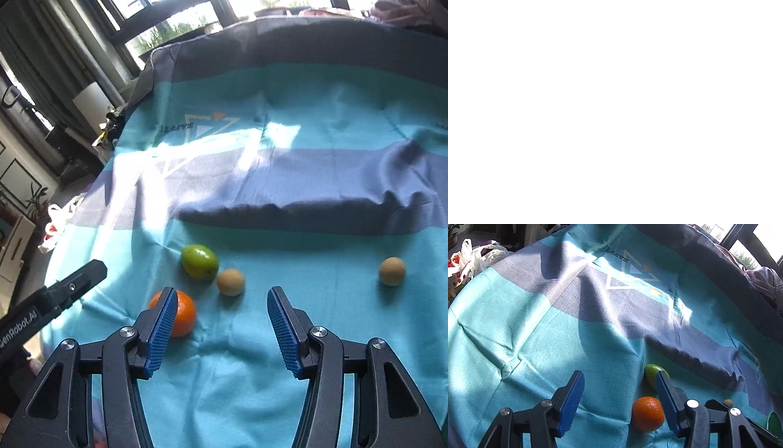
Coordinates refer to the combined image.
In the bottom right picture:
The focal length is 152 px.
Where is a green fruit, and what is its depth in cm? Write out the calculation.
Position in the image: (651, 372)
Edges: (646, 381), (662, 367)
Apparent span = √((662 - 646)² + (381 - 367)²) = 21 px
True span ≈ 3.1 cm
Distance from the camera = focal length · true span / apparent span = 152 · 3.1 / 21 = 22.4 cm
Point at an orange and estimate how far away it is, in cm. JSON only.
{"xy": [647, 413], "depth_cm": 15.2}
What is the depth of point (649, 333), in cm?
23.9
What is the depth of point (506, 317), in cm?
17.9
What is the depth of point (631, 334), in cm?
23.6
